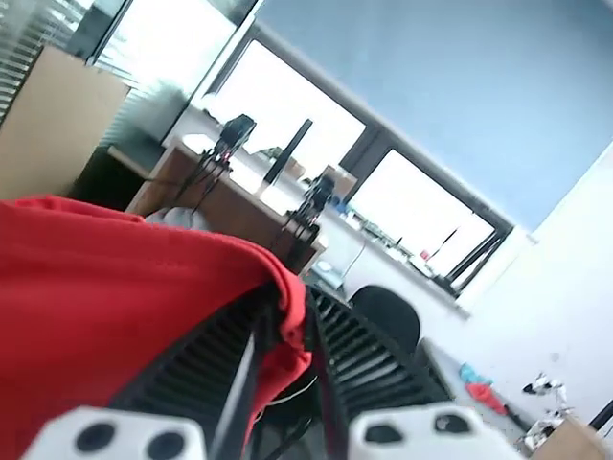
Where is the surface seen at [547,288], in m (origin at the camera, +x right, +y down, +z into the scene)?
(1.272, 0.322, 2.383)

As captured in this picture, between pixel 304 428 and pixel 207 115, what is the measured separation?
1.581 metres

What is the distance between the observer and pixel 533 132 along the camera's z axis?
2113 mm

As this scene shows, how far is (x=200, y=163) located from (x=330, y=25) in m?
1.043

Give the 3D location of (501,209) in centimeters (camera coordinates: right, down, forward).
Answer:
(95.4, -10.8, 222.6)

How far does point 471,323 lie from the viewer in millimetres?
2456

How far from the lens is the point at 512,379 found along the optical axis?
2.486 m

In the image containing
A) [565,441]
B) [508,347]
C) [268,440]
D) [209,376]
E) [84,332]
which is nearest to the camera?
[209,376]

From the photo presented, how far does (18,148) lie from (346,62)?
146.7 cm

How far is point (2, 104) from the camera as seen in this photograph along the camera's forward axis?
104.7 centimetres

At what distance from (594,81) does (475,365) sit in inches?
62.51

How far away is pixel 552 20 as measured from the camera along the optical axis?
197.6 cm

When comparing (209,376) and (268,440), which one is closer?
(209,376)

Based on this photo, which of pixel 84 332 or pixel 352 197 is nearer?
pixel 84 332

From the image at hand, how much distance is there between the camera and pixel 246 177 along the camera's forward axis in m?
1.643

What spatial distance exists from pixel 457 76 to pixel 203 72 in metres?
1.191

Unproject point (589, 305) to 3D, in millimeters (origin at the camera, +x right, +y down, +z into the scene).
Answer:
(1500, 410, 2376)

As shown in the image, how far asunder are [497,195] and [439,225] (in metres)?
0.369

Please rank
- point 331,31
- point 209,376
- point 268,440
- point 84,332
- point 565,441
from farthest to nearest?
1. point 331,31
2. point 268,440
3. point 565,441
4. point 84,332
5. point 209,376

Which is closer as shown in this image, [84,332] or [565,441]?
[84,332]

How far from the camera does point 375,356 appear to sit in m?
0.099

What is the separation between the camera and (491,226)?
2.370 m

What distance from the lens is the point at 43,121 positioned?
1191 mm
